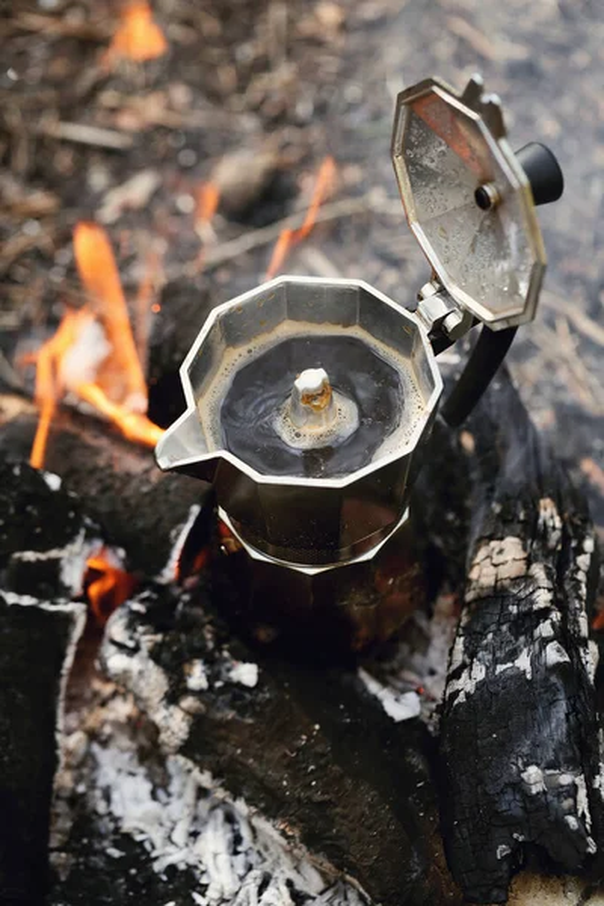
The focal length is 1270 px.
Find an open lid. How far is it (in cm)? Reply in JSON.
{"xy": [468, 200], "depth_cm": 46.0}
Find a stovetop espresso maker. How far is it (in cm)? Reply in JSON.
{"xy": [366, 354], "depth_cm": 49.8}
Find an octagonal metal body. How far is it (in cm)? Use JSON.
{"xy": [304, 500], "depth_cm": 44.1}
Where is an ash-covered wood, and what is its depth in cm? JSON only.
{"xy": [287, 743], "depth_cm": 49.8}
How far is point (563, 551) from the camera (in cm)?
52.1
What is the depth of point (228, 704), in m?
0.509
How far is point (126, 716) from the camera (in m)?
0.561
